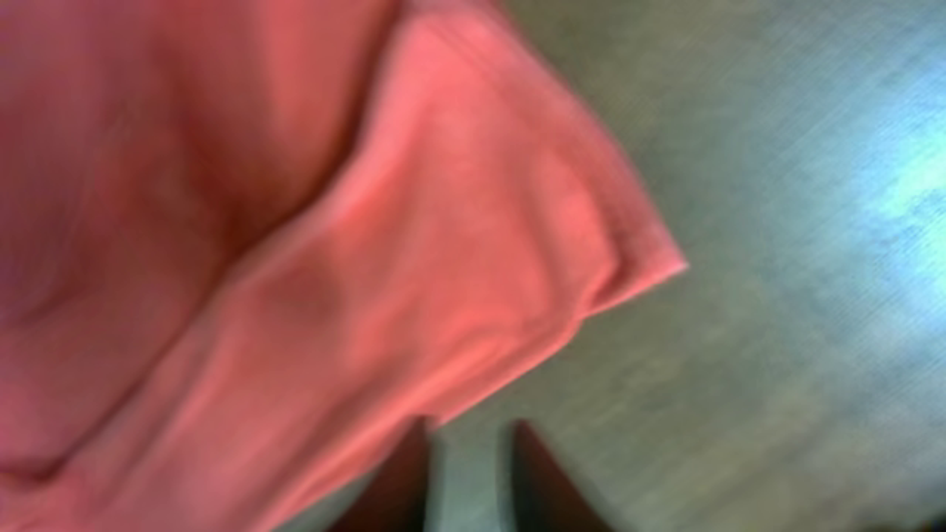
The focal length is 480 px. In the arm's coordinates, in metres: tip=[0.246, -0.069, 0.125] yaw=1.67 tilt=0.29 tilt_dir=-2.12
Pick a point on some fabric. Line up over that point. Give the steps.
Fabric: at (330, 216)
Where the gripper would land: (537, 269)
Offset right in the image: about -0.103 m
Offset up in the image: about 0.020 m
Image right, in the arm's axes = (cos(yaw), sin(yaw)) = (cos(1.67), sin(1.67)) = (-0.099, 0.995)
Image up, in the arm's axes = (-sin(yaw), cos(yaw)) = (-0.995, -0.099)
Move = offset right * image right + offset up * image up = -0.103 * (-0.099, 0.995) + 0.020 * (-0.995, -0.099) = (-0.010, -0.104) m
Goal = tip + move = (0.246, -0.069) + (-0.010, -0.104) = (0.236, -0.173) m
Distance to move = sqrt((-0.010)^2 + (-0.104)^2) = 0.104 m
Lined up already (within 0.02 m)? 0.104 >= 0.02, so no
